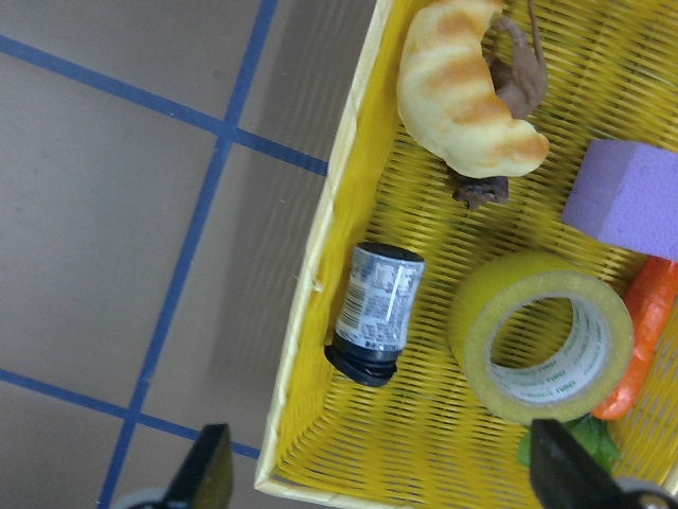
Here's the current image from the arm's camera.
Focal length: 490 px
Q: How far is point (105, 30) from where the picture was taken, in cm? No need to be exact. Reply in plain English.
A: In this image, the depth of point (105, 30) is roughly 31 cm.
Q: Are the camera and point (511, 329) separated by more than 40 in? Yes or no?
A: No.
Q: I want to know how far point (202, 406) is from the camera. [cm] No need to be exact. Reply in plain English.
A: Point (202, 406) is at a depth of 39 cm.
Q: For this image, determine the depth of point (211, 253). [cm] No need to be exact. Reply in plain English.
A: The depth of point (211, 253) is 36 cm.
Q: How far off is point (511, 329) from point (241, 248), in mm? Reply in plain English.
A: The distance from point (241, 248) to point (511, 329) is 211 mm.
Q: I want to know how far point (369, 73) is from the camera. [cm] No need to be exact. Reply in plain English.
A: From the lens, point (369, 73) is about 26 cm away.
